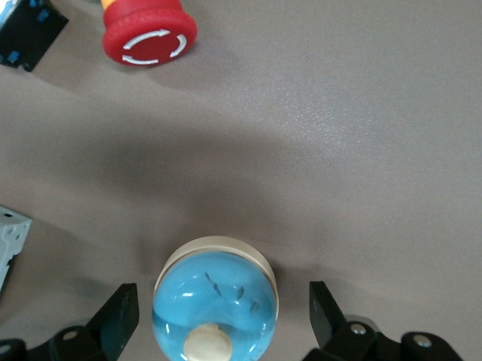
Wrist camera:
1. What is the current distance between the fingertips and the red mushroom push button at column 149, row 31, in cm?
about 13.1 cm
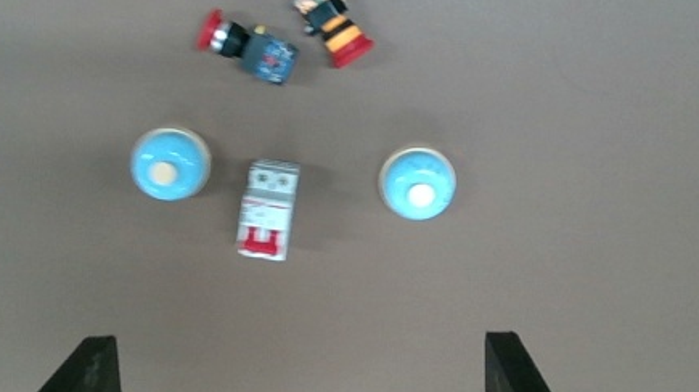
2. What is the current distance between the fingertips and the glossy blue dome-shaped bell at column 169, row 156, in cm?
about 37.4 cm
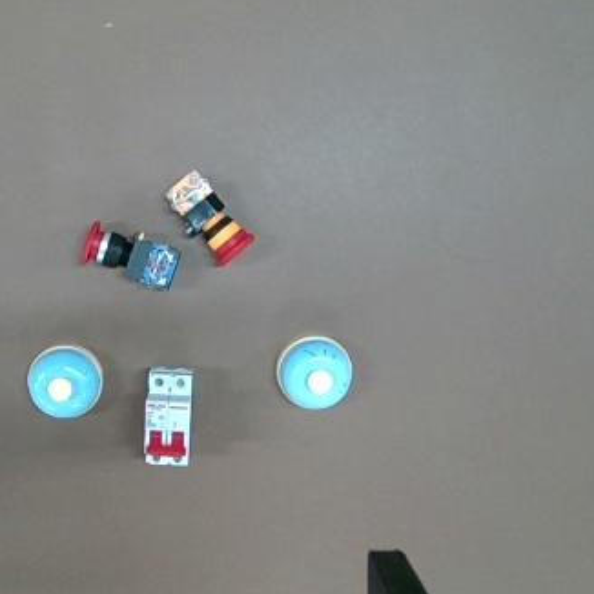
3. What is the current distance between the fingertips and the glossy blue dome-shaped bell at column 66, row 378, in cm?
about 42.9 cm
